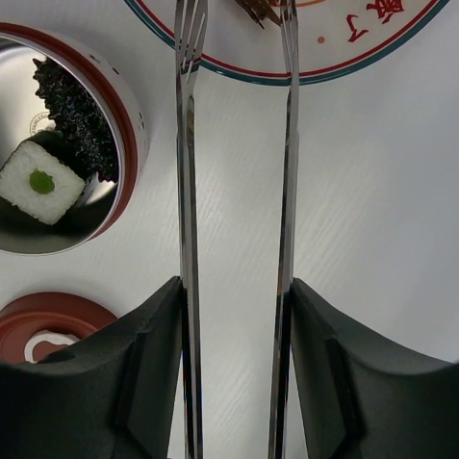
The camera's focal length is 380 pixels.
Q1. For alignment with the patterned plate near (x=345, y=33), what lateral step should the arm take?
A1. About 0.058m right.

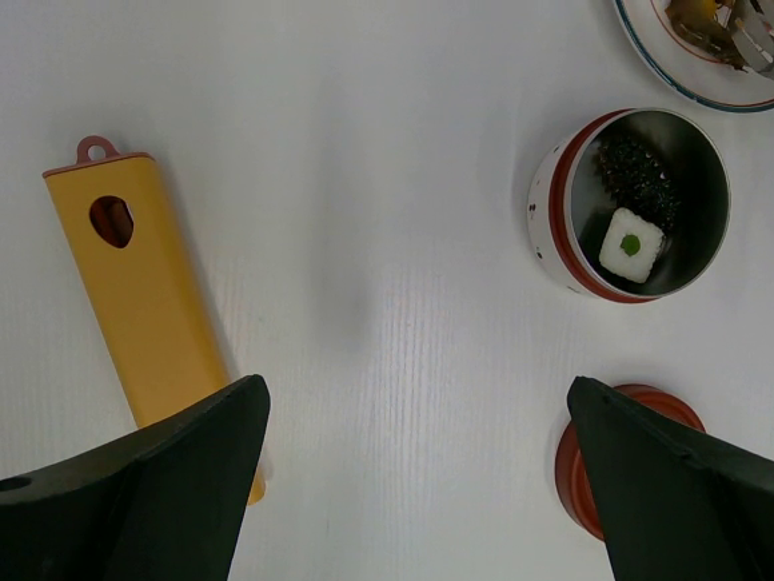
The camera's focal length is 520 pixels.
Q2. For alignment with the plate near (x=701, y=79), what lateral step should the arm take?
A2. About 0.186m right.

